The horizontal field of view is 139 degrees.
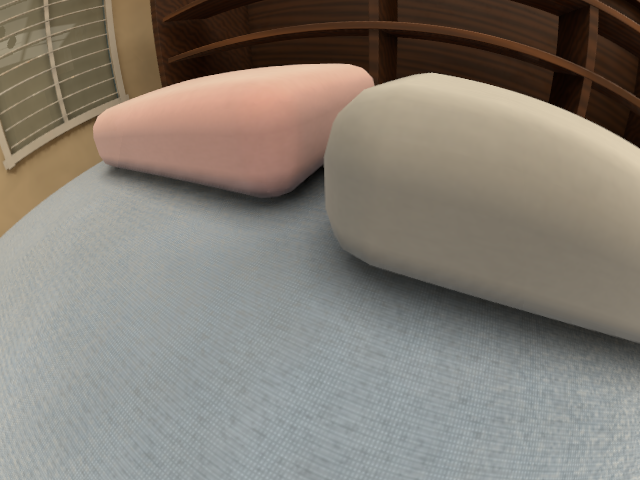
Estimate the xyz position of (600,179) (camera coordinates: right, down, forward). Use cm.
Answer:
(14.6, -3.2, 7.9)

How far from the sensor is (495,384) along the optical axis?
126 millimetres

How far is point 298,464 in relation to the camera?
10.3 centimetres

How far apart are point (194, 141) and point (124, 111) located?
221 mm

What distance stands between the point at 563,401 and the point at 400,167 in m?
0.197

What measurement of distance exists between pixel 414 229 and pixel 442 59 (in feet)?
4.365

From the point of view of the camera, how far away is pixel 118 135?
32.7cm

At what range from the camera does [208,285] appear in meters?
0.203

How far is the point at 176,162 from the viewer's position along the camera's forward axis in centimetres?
28.9

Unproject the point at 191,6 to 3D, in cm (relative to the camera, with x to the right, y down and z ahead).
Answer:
(-52.3, -95.0, 68.0)

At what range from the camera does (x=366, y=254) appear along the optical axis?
0.174m

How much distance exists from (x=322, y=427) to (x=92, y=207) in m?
0.473

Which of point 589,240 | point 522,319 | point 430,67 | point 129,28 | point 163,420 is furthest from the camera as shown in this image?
point 129,28

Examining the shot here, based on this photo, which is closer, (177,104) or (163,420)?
(163,420)

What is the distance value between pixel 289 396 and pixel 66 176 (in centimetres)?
208.7

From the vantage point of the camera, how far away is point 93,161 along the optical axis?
1350 millimetres

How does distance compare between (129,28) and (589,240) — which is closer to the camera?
(589,240)

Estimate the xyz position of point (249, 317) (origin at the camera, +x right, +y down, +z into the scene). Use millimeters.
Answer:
(-51, 56, 180)

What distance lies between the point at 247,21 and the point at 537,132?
1.847 m

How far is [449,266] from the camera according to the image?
142 millimetres

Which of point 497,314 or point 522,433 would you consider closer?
point 522,433

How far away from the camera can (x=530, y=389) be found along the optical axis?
0.381 ft

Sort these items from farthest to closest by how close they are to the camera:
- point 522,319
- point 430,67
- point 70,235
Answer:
point 430,67 > point 70,235 > point 522,319
